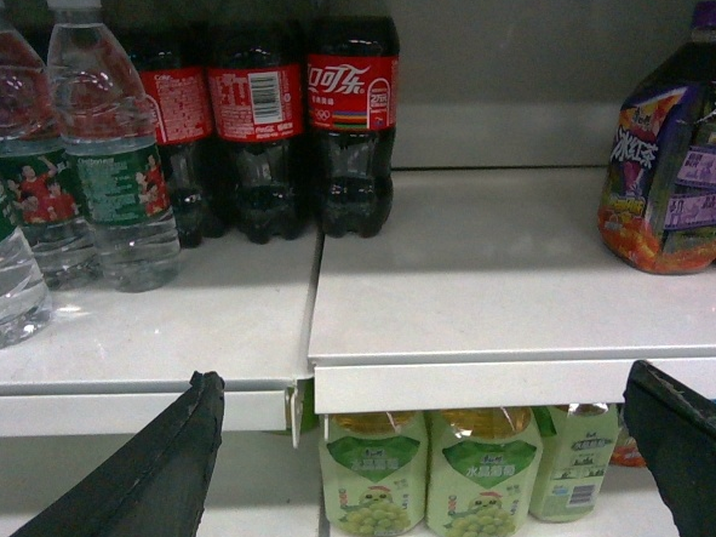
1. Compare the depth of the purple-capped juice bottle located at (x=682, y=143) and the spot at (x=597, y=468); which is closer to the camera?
The purple-capped juice bottle located at (x=682, y=143).
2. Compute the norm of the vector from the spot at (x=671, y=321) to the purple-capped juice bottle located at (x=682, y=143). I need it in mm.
131 millimetres.
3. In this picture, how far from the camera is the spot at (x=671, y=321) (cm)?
33.5 centimetres.
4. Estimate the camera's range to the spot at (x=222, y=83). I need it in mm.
395 millimetres.
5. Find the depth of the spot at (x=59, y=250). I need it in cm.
38.6 centimetres.
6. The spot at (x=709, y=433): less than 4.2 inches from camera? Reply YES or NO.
YES.
